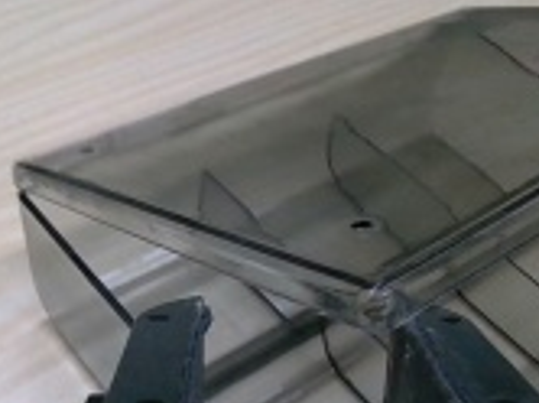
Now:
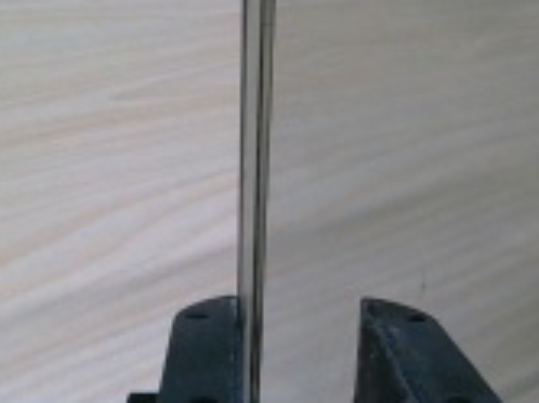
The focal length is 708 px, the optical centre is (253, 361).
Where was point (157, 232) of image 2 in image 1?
out of view
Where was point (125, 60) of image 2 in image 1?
out of view
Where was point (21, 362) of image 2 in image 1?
out of view
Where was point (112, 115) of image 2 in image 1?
out of view
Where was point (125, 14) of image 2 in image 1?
out of view
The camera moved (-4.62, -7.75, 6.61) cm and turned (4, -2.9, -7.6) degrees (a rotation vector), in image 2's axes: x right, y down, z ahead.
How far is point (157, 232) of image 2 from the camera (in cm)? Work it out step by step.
Same point in image 1: out of view, so can't triangulate
Depth ≈ 23.5 cm
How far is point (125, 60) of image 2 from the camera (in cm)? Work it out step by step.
Same point in image 1: out of view, so can't triangulate
Depth ≈ 29.5 cm
